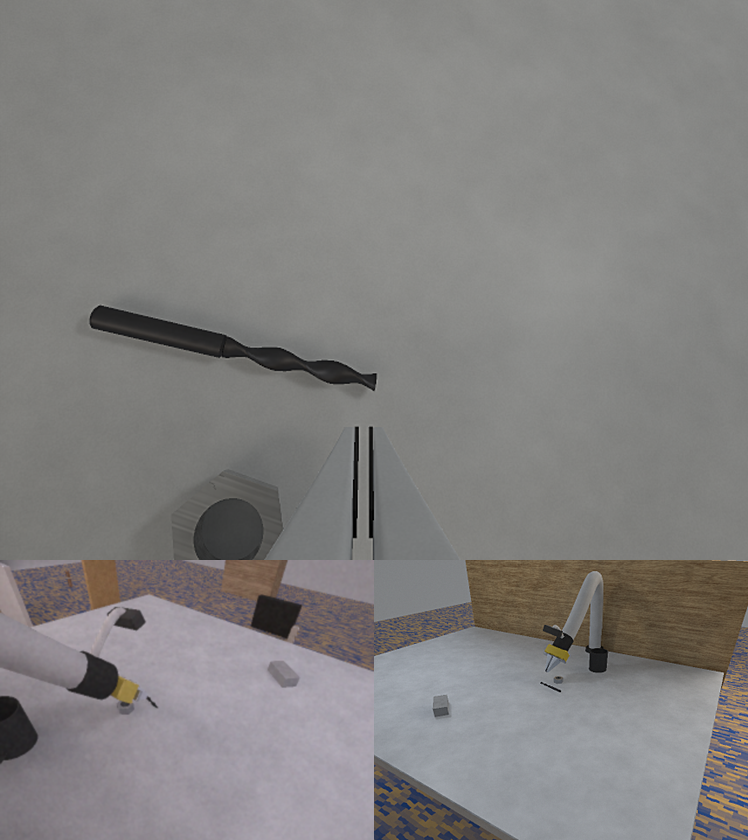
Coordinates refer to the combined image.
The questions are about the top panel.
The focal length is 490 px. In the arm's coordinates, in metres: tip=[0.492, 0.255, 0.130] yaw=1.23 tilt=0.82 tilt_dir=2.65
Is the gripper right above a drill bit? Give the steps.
Drill bit: at (220, 345)
Spot straight below the gripper: (344, 442)
Gap right in the image ≈ -0.047 m
Gap up in the image ≈ 0.033 m
Image right, in the arm's axes = (cos(yaw), sin(yaw)) = (cos(1.23), sin(1.23)) = (0.334, 0.942)
Image up, in the arm's axes = (-sin(yaw), cos(yaw)) = (-0.942, 0.334)
Move = gap right × image right + gap up × image up = -0.047 × (0.334, 0.942) + 0.033 × (-0.942, 0.334) = (-0.047, -0.033) m
Target = tip + move = (0.492, 0.255) + (-0.047, -0.033) = (0.445, 0.222) m
Length of the move = √((-0.047)² + (-0.033)²) = 0.057 m
Lined up (within 0.02 m)? 0.057 ≥ 0.02, so no
